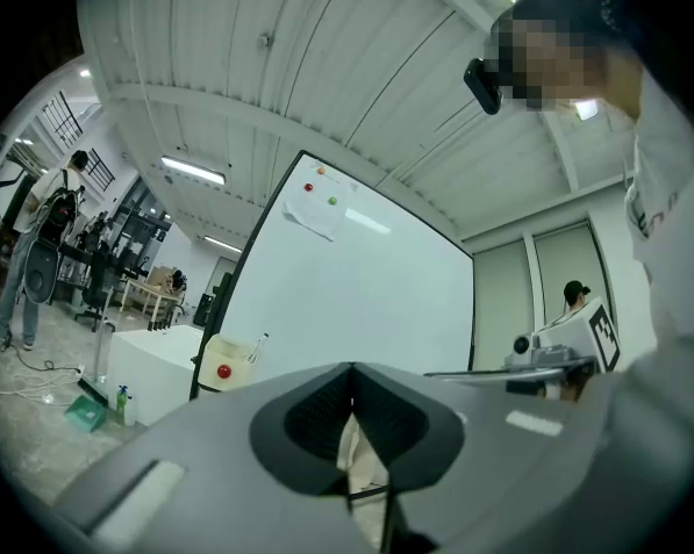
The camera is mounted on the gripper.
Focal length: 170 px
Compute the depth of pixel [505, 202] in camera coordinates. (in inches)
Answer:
Around 58.3 in.
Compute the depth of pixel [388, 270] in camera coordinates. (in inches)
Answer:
Around 25.6 in.
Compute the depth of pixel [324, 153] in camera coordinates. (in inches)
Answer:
Around 58.1 in.
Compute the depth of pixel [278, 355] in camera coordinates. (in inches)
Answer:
Around 17.0 in.
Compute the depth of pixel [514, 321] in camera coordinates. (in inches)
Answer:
Around 55.4 in.
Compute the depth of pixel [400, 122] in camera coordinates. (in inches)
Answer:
Around 46.3 in.
